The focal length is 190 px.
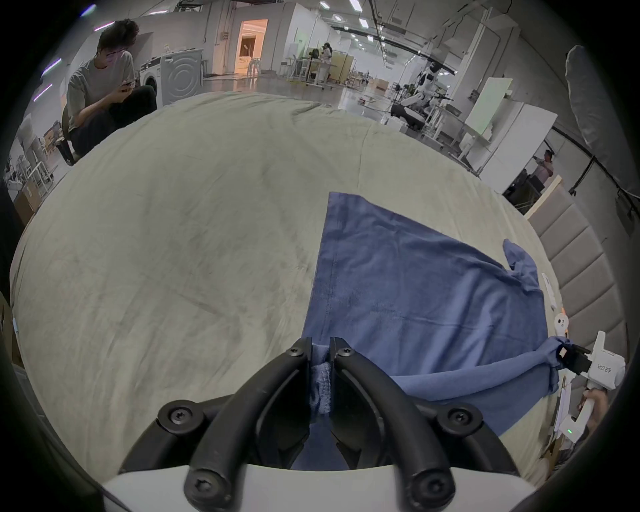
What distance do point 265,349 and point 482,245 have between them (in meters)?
0.43

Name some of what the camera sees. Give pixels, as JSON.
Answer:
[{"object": "seated person", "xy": [100, 86]}]

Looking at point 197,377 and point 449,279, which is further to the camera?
point 449,279

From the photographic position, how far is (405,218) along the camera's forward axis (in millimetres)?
266

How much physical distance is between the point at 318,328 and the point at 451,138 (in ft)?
18.56

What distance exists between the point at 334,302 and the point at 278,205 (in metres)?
0.14

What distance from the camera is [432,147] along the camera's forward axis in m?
2.50

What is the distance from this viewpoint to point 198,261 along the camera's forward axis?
0.16 m

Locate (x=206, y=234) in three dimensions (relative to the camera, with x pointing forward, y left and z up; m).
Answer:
(0.181, 0.122, 0.025)

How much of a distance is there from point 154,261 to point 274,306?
141 mm

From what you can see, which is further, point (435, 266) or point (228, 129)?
point (228, 129)

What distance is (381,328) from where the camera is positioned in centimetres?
16.3

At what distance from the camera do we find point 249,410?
47 millimetres

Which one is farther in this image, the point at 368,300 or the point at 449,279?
the point at 449,279

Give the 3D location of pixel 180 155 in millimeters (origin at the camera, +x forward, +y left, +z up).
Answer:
(253, 254, 185)

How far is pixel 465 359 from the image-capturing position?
0.493ft

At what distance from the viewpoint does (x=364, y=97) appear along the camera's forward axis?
3.65 meters

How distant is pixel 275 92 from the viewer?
8.691 feet
